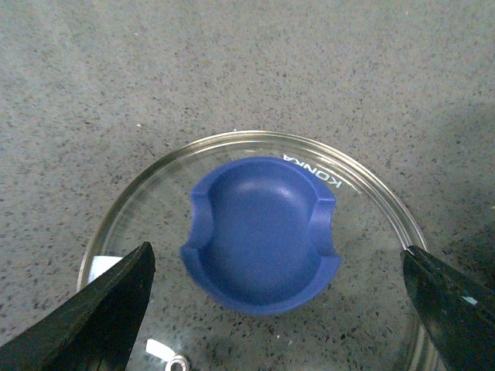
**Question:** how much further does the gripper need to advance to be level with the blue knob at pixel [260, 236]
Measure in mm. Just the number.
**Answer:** 12

